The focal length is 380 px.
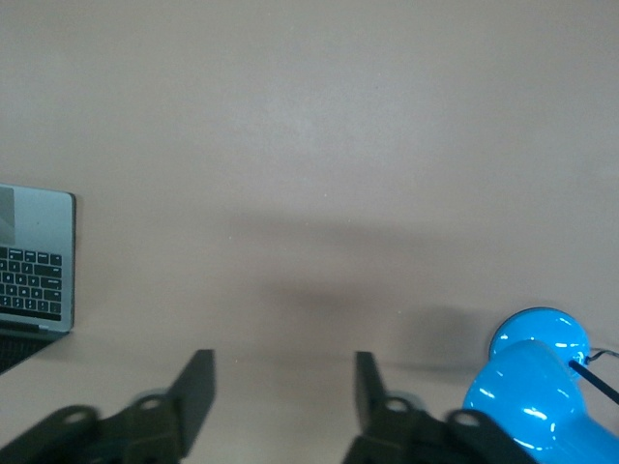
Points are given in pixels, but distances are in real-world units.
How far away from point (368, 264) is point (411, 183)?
0.421 feet

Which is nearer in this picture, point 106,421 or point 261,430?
point 106,421

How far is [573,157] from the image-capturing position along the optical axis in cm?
50.3

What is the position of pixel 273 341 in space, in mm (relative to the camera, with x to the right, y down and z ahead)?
(-58, 162, 561)

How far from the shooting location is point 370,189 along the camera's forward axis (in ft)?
1.700

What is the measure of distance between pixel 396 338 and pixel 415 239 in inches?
6.00

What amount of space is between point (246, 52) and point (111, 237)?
1.055ft

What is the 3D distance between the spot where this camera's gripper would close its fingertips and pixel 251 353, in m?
0.427

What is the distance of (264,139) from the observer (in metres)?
0.510

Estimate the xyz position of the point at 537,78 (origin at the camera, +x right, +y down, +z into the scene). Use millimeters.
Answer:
(296, -203, 486)

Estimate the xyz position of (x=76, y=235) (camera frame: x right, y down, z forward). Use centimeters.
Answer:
(-34.2, 0.3, 54.1)

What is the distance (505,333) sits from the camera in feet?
1.780

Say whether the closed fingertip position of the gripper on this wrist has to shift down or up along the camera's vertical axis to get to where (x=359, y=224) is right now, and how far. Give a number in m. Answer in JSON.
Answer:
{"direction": "up", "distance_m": 0.072}

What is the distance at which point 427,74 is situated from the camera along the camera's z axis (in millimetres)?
489

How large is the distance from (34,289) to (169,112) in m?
0.334

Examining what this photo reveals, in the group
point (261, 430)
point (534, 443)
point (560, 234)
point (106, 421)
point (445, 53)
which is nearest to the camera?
point (106, 421)

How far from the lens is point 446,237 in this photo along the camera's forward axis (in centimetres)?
52.7

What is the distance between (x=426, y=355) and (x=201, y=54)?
0.530 meters

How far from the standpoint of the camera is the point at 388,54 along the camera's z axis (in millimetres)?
486

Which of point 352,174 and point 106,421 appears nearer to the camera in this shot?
point 106,421

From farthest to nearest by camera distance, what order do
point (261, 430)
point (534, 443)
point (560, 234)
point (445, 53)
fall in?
point (261, 430)
point (560, 234)
point (445, 53)
point (534, 443)

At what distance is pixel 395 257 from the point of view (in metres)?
0.534

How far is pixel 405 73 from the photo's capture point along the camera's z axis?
49.0 centimetres

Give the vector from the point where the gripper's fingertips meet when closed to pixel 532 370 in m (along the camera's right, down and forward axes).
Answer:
(0.207, 0.062, 0.166)

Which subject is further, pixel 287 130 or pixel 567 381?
pixel 287 130

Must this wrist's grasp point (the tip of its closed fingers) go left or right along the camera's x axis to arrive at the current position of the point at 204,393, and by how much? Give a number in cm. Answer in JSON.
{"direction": "left", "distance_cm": 3.1}

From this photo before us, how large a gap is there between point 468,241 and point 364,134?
21.0 centimetres
